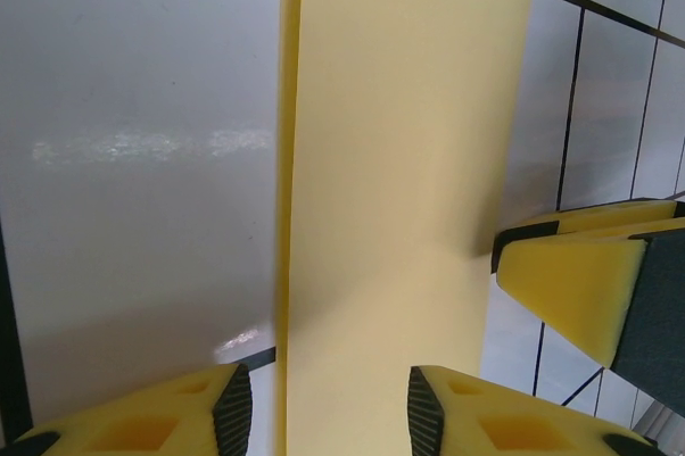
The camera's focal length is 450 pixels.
Operator: In this image, is the yellow paper sheet @ [412, 31] less than 0.19m from the tips of the fingers?
1. No
2. Yes
Robot: 2
